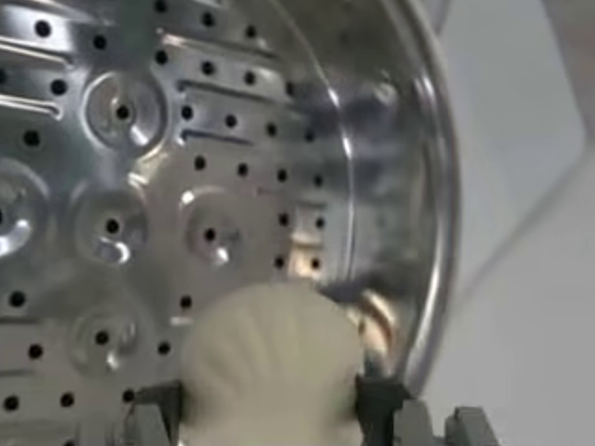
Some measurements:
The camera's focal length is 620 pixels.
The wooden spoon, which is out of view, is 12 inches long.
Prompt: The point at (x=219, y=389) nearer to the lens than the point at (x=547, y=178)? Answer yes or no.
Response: Yes.

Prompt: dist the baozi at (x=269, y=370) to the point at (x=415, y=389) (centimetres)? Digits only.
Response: 10.9

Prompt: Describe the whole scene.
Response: A gripper holds a pale, rounded, pleated object that looks like a bun over a shiny metal steamer with a perforated base. The steamer has a raised, curved rim, and a pale surface is visible beyond it on the right.

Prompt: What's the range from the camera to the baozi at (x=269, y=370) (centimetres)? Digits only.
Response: 21.3

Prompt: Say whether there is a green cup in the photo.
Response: No, there isn't.

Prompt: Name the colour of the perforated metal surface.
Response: Silver

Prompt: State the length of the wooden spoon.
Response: 12 inches

